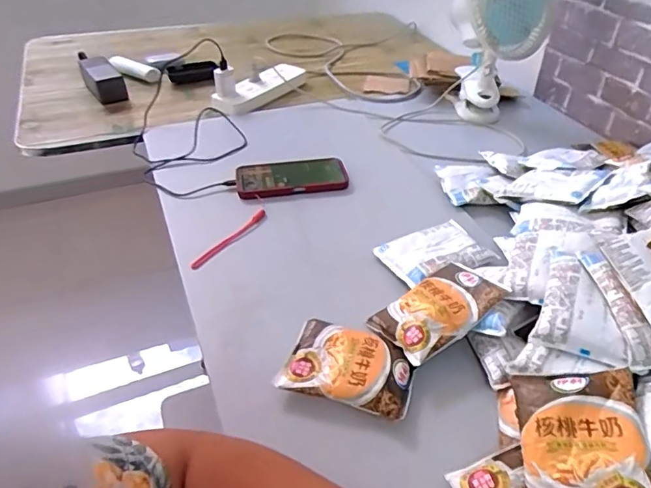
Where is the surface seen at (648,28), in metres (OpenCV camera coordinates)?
(0.538, -0.359, 0.800)

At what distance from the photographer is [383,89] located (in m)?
1.122

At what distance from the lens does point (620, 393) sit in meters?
0.393

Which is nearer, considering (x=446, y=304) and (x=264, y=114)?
(x=446, y=304)

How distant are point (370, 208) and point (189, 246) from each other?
0.254 metres

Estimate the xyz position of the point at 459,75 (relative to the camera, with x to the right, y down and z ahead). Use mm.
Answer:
(276, -346, 1013)

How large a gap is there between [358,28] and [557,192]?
3.190 ft

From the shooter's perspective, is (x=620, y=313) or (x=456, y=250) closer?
(x=620, y=313)

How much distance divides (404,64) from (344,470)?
3.368 feet

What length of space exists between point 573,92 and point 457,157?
331 millimetres

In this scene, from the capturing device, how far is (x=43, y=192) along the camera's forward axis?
219.4 cm

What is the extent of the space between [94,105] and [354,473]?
0.949 meters

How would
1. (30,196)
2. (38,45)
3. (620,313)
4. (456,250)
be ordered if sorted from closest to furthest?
1. (620,313)
2. (456,250)
3. (38,45)
4. (30,196)

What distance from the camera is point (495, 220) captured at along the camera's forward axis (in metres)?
0.733

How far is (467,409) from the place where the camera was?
46.6 centimetres

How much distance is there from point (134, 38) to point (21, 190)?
1135 millimetres

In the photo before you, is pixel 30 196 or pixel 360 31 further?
pixel 30 196

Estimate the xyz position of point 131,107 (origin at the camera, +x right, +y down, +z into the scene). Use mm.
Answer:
(-392, -278, 1066)

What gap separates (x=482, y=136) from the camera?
92.7cm

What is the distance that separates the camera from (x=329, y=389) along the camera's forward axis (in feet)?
1.540

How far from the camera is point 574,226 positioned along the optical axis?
0.582 m

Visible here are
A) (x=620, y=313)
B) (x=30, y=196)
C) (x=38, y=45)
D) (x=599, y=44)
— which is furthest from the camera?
(x=30, y=196)

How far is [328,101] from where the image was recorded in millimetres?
1044
